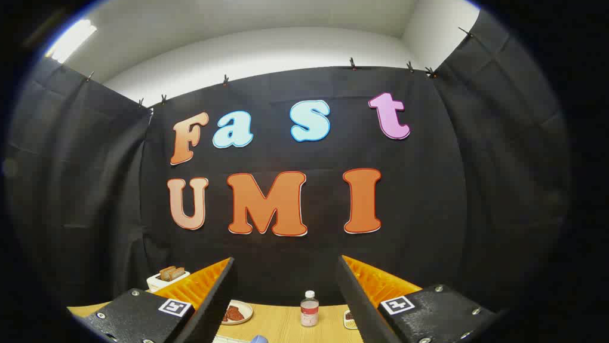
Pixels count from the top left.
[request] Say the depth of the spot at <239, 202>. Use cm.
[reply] Approximately 78.5 centimeters.
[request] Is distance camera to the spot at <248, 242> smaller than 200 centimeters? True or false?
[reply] True
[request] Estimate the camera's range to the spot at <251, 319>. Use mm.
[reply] Looks like 494 millimeters.
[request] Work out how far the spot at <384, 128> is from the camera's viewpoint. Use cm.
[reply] Approximately 78.0 centimeters.
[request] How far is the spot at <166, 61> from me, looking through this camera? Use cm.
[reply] Estimated at 117.6 centimeters.
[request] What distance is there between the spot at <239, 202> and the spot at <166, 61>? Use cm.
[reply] Estimated: 171.1 centimeters.
